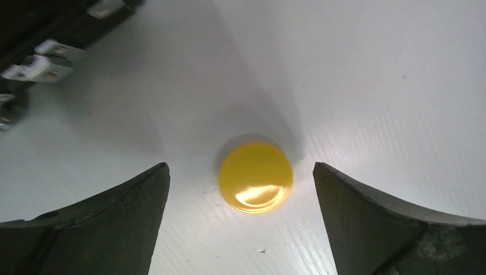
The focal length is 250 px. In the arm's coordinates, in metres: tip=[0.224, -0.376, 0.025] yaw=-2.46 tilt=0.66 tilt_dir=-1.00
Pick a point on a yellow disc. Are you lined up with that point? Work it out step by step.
Yellow disc: at (256, 177)
Where the gripper would land if it went straight down: (240, 161)
Error right in the picture ≈ 0.010 m
Error up in the picture ≈ -0.011 m
Picture right, in the arm's axes = (cos(yaw), sin(yaw)) = (cos(-2.46), sin(-2.46)) = (-0.777, -0.630)
Picture up, in the arm's axes = (-sin(yaw), cos(yaw)) = (0.630, -0.777)
Move = error right × picture right + error up × picture up = 0.010 × (-0.777, -0.630) + (-0.011) × (0.630, -0.777) = (-0.015, 0.002) m
New position = tip + move = (0.224, -0.376) + (-0.015, 0.002) = (0.209, -0.374) m
Distance to move = √((-0.015)² + 0.002²) = 0.015 m
Lined up (within 0.02 m)? 0.015 < 0.02, so yes
